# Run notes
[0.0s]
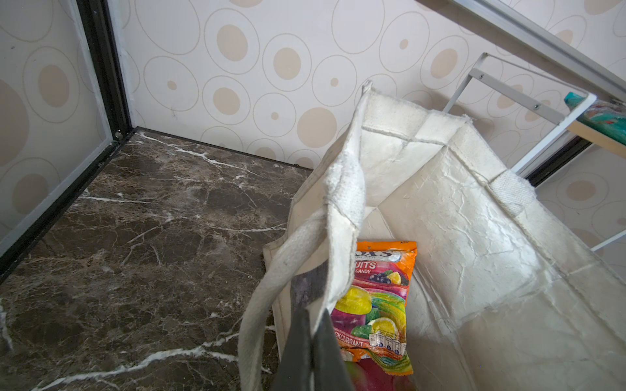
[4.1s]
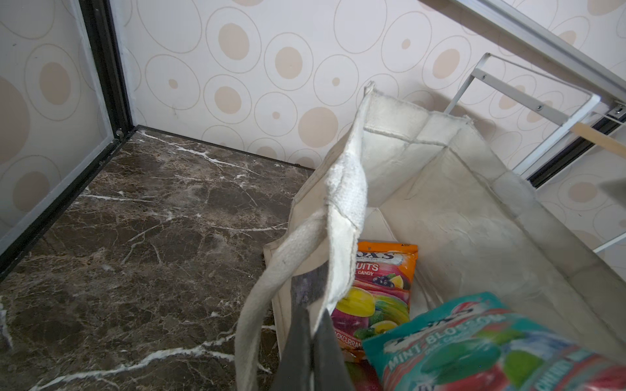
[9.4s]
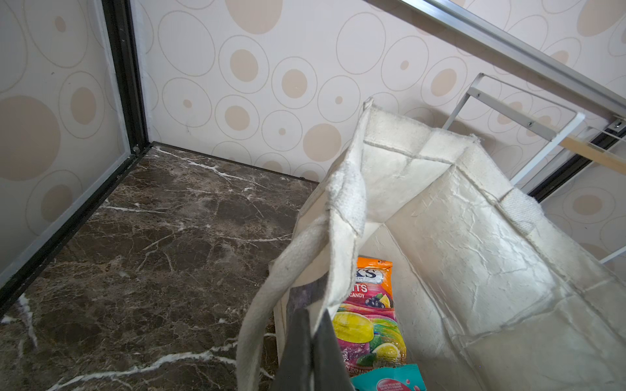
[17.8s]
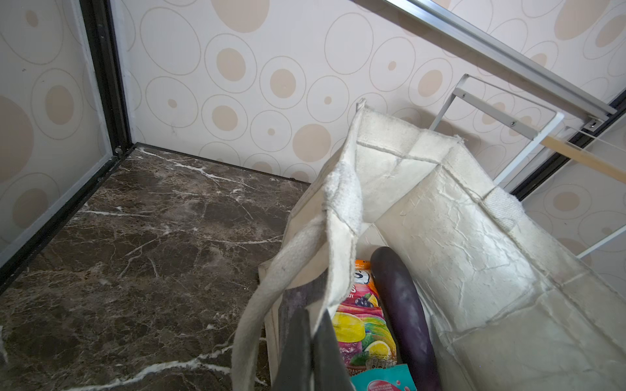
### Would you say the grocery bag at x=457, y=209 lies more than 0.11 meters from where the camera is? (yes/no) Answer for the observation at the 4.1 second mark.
yes

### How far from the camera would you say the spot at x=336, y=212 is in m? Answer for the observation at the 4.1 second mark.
0.098 meters

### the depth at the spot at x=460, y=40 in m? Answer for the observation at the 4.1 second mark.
0.465 meters

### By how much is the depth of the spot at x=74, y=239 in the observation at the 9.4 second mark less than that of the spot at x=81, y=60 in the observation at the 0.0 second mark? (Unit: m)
0.067 meters

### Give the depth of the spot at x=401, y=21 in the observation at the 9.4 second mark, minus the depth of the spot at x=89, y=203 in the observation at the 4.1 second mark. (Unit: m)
0.108 meters

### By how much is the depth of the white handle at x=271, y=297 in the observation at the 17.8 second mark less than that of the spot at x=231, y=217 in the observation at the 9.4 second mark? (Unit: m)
0.338 meters

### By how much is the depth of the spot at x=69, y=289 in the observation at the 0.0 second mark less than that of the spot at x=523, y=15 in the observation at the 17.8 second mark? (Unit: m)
0.198 meters

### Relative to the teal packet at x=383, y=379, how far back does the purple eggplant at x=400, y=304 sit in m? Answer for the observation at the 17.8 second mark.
0.071 meters

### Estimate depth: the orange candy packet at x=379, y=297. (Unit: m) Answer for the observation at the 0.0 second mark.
0.256 meters

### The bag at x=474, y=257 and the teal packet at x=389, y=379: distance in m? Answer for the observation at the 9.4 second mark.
0.153 meters

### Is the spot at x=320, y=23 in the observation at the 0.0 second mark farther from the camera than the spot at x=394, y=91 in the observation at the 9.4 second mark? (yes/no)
no

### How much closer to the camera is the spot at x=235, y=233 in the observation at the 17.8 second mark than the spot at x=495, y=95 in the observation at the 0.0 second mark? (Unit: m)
0.139 meters

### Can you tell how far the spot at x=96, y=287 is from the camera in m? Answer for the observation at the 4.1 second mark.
0.268 meters

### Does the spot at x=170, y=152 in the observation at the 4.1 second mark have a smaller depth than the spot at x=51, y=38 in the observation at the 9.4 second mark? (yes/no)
no

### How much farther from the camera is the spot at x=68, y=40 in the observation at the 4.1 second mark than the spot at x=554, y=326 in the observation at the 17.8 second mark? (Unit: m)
0.150 meters

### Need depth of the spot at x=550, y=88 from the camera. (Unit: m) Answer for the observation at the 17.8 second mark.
0.528 meters

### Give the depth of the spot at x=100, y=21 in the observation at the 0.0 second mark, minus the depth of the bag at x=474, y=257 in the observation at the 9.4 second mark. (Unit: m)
0.117 meters

